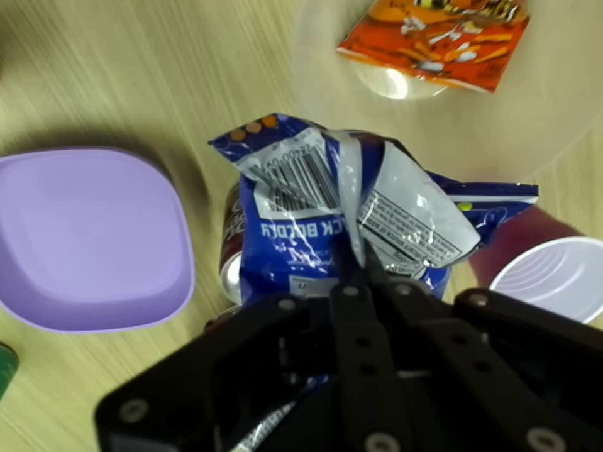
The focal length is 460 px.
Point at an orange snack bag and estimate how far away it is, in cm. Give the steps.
Location: (446, 39)
Edge pixels: (338, 46), (516, 46)
Span in the image = 516 - 338 = 178 px
Real span ≈ 11.4 cm
Distance = focal length · real span / span in the image = 460 · 11.4 / 178 = 29.5 cm
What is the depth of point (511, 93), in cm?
36.4
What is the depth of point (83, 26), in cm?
32.6
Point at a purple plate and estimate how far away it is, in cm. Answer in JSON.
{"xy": [71, 217], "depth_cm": 40.4}
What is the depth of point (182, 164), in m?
0.385
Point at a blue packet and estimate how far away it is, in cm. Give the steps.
Location: (337, 184)
Edge pixels: (243, 209), (535, 198)
Span in the image = √((535 - 243)² + (209 - 198)²) = 292 px
Real span ≈ 10.5 cm
Distance = focal length · real span / span in the image = 460 · 10.5 / 292 = 16.5 cm
